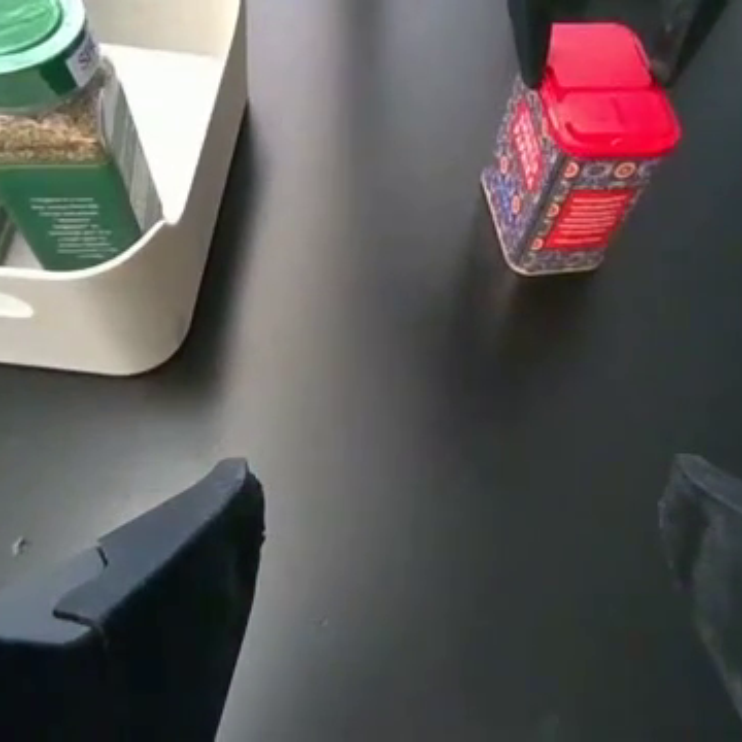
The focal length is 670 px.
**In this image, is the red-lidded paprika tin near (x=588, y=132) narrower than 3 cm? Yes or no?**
No

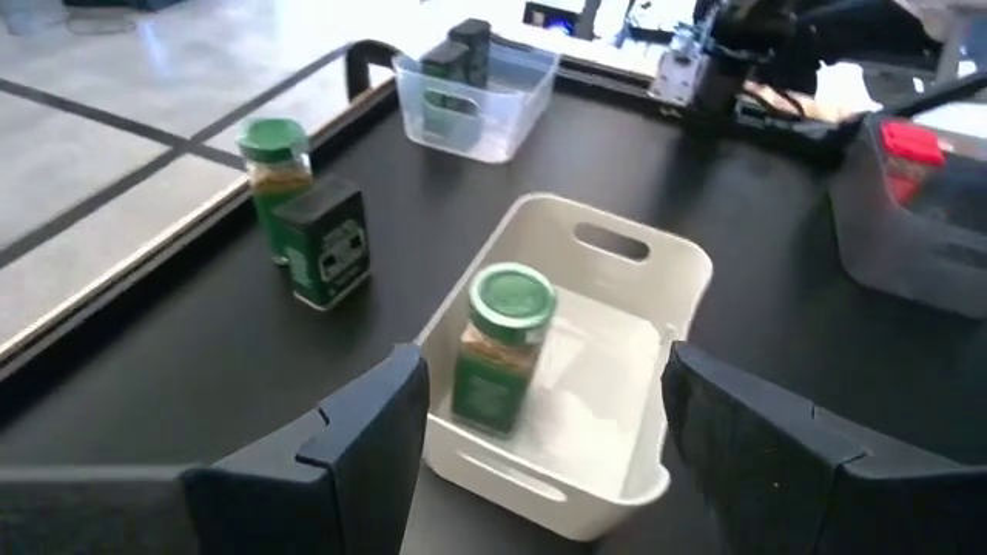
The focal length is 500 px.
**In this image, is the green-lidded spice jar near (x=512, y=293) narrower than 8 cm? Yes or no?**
Yes

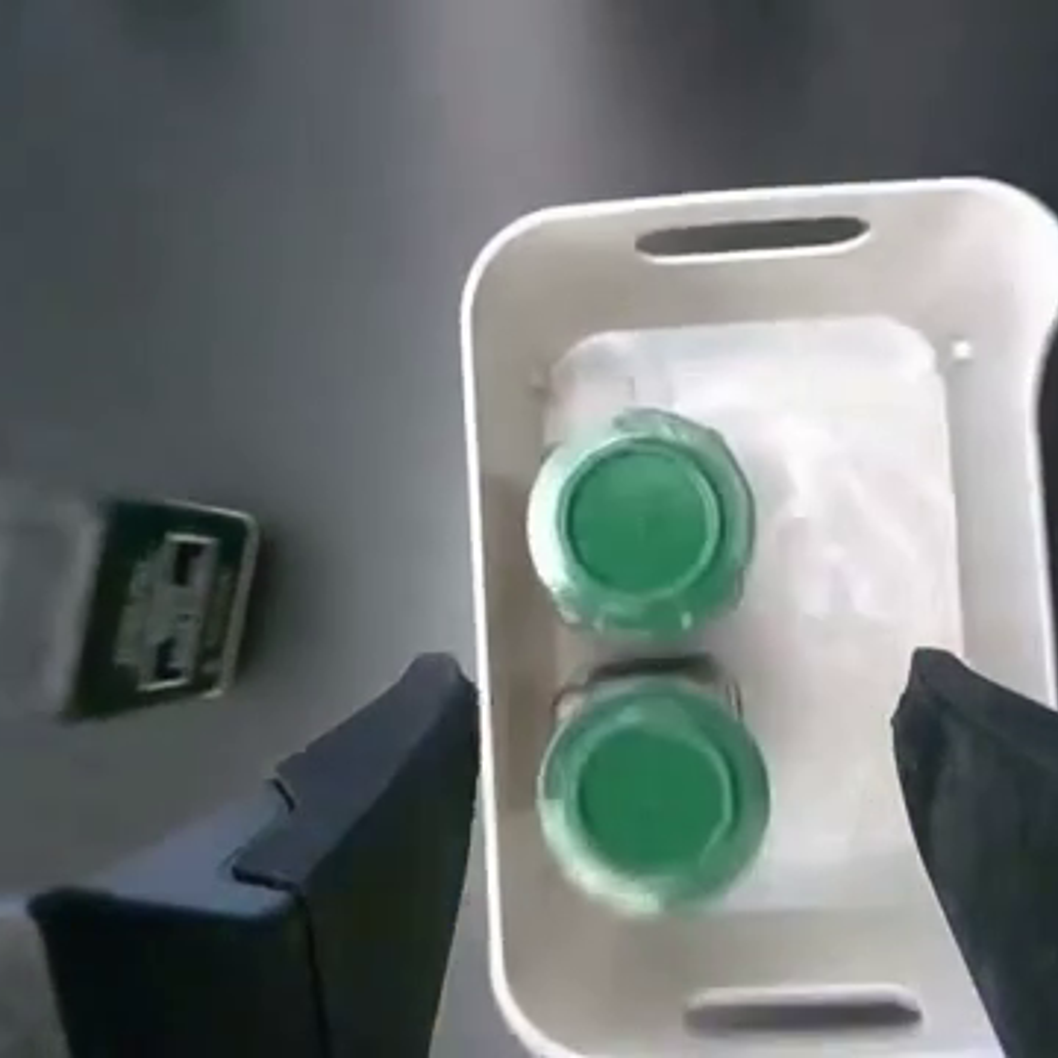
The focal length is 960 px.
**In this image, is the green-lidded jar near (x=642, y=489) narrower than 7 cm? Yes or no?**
Yes

